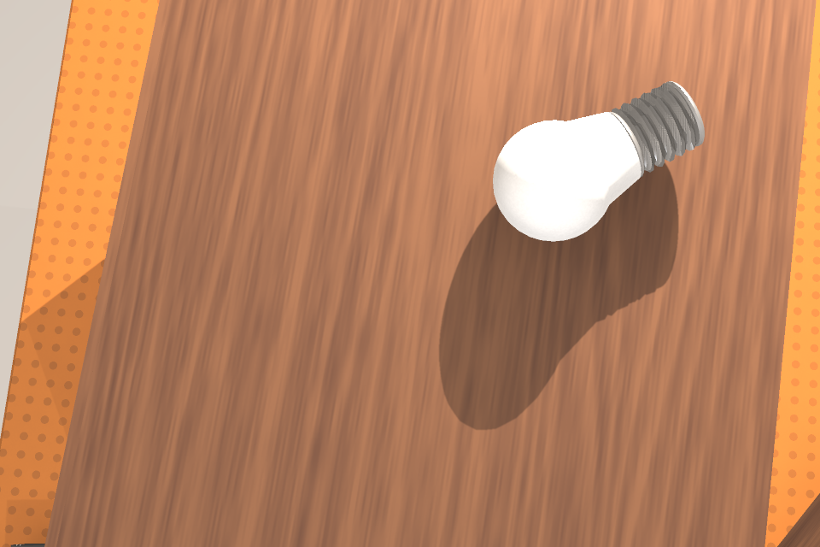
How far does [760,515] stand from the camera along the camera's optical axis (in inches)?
16.16

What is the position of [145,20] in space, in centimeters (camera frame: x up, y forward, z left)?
(16.5, 77.9, 17.3)

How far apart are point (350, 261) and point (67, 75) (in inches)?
16.40

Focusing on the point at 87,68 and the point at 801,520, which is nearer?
the point at 801,520

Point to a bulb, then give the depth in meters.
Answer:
(590, 161), 0.395 meters

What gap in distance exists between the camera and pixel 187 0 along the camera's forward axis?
448 mm

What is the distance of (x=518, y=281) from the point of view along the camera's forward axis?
42.7 centimetres

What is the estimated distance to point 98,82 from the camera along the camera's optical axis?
77.1 cm

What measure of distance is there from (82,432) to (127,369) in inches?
1.05

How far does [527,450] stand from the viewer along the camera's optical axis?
1.362ft

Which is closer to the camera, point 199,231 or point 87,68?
point 199,231

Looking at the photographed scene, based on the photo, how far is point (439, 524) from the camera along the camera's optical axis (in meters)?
0.410

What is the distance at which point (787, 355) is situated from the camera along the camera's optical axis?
0.735m

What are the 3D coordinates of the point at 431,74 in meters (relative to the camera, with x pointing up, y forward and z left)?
(0.074, 0.442, -0.008)

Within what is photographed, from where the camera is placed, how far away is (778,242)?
1.410ft

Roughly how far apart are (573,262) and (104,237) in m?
0.409

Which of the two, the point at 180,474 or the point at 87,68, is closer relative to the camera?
the point at 180,474

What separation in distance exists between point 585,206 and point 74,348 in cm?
43.7
